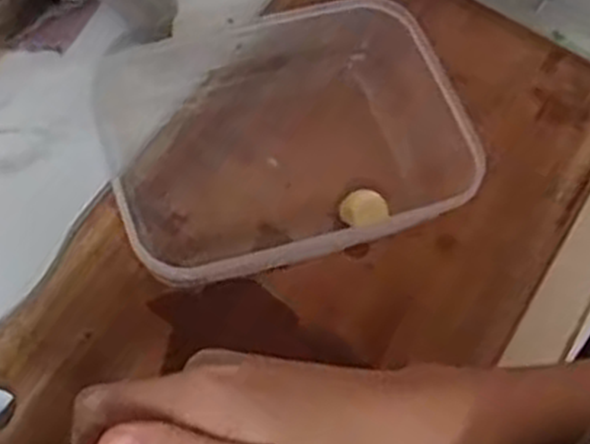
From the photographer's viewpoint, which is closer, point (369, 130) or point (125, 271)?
point (125, 271)

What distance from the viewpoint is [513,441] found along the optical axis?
326 mm

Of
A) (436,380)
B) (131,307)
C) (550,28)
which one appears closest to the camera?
(436,380)

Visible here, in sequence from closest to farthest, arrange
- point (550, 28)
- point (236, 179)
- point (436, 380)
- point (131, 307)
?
point (436, 380) → point (131, 307) → point (236, 179) → point (550, 28)

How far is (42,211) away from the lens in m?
0.535

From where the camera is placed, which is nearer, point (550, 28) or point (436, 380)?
point (436, 380)

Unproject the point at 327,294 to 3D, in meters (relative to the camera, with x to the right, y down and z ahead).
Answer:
(0.017, 0.040, 0.508)

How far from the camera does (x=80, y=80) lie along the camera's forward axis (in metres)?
0.563

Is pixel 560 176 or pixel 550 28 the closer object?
pixel 560 176

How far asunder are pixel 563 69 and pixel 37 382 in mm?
375

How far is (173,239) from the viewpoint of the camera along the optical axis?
50.4 cm

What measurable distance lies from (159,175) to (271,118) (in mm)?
79

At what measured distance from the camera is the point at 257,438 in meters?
0.308

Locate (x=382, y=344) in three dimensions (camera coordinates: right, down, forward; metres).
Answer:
(0.046, 0.066, 0.508)

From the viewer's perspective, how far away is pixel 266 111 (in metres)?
0.546

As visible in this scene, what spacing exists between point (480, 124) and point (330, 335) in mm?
168

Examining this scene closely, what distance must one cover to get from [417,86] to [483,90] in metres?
0.054

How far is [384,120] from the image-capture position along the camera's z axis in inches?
21.60

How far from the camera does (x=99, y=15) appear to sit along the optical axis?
559mm

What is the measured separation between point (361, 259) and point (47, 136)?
0.679ft

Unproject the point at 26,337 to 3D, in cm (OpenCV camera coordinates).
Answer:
(-14.3, 6.2, 46.5)

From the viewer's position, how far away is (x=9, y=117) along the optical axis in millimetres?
542

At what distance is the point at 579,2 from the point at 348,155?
8.63 inches
